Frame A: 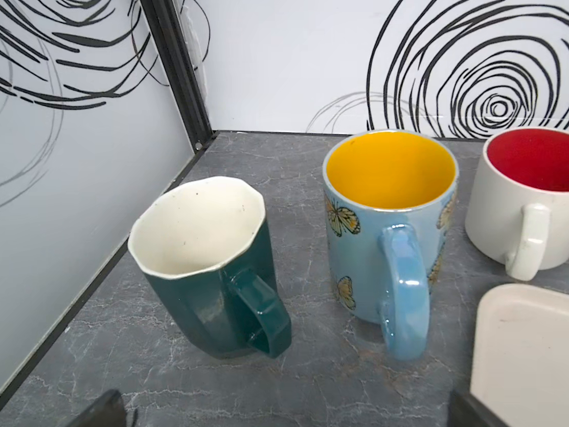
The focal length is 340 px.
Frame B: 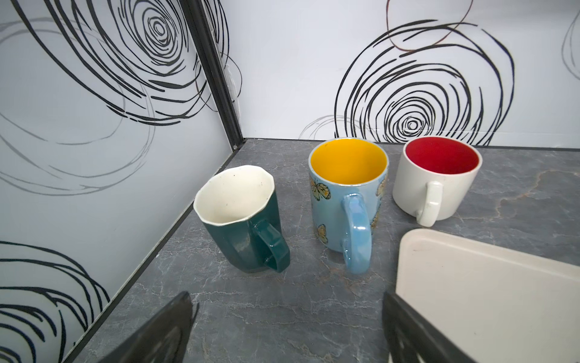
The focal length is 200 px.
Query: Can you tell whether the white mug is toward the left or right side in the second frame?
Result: Right.
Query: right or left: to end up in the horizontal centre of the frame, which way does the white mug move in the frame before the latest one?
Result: Left.
